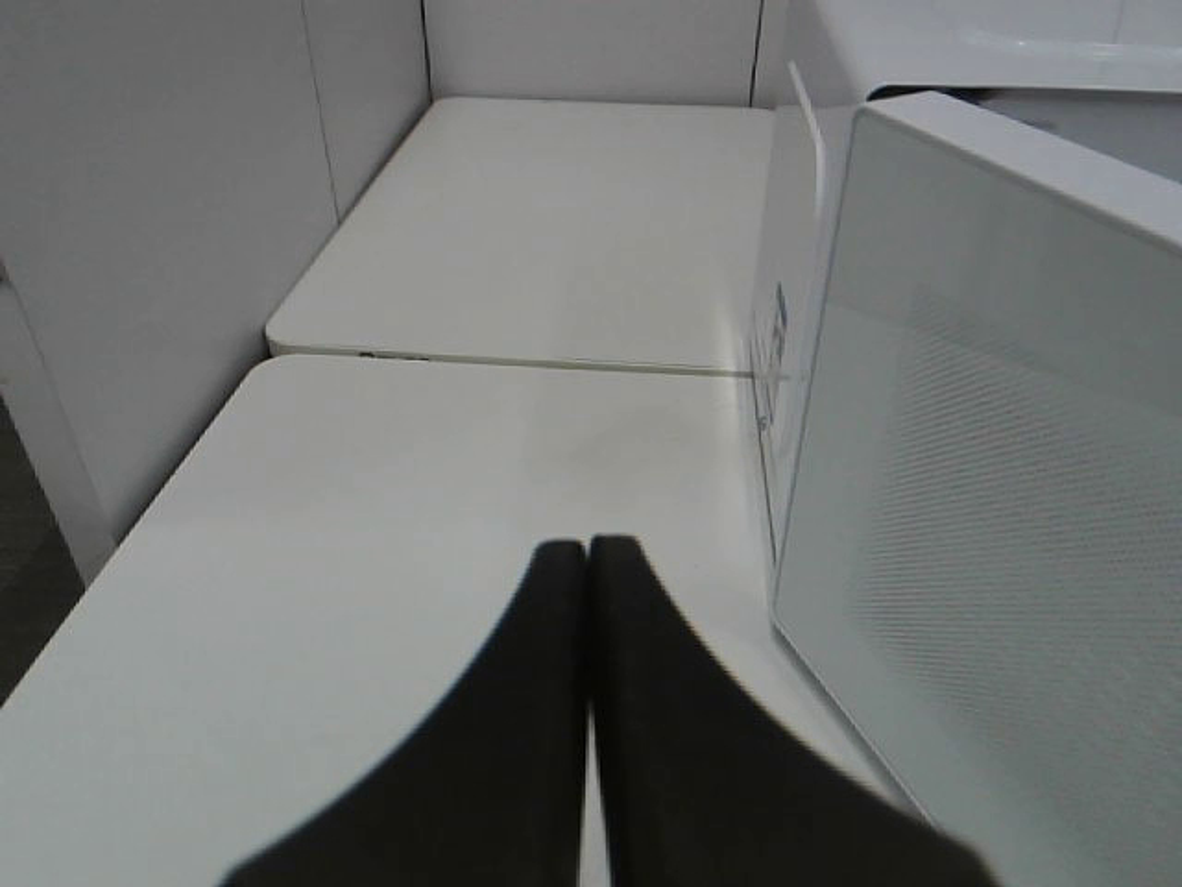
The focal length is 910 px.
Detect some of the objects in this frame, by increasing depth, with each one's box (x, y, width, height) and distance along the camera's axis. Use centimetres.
- gray panel: [776, 113, 406, 774], 28.9 cm
- gray panel: [0, 0, 334, 534], 54.1 cm
- gray panel: [303, 0, 127, 214], 88.8 cm
- gray panel: [427, 0, 332, 105], 106.9 cm

